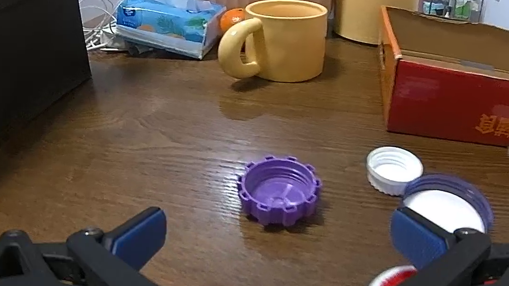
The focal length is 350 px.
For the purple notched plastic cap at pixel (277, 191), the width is 2.0 inches.
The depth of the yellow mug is 14.7 inches.
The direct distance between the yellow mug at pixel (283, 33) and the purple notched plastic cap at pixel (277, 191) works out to 7.8 inches.
